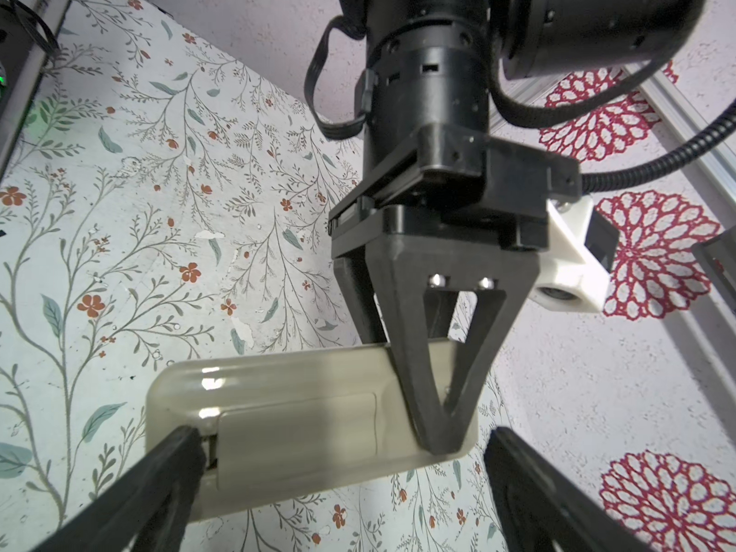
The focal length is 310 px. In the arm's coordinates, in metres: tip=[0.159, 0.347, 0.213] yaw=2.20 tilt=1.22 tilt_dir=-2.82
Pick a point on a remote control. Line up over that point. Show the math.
Remote control: at (289, 382)
Where the gripper would land: (304, 453)
Error right in the image ≈ -0.012 m
Error up in the image ≈ 0.019 m
Image right, in the arm's axes = (cos(yaw), sin(yaw)) = (cos(2.20), sin(2.20)) = (-0.589, 0.808)
Image up, in the arm's axes = (-sin(yaw), cos(yaw)) = (-0.808, -0.589)
Move = error right · image right + error up · image up = -0.012 · (-0.589, 0.808) + 0.019 · (-0.808, -0.589) = (-0.008, -0.021) m
Target = tip + move = (0.159, 0.347) + (-0.008, -0.021) = (0.151, 0.326) m
Length of the move = √((-0.008)² + (-0.021)²) = 0.022 m
Lined up before the move (within 0.02 m)? 0.022 ≥ 0.02, so no
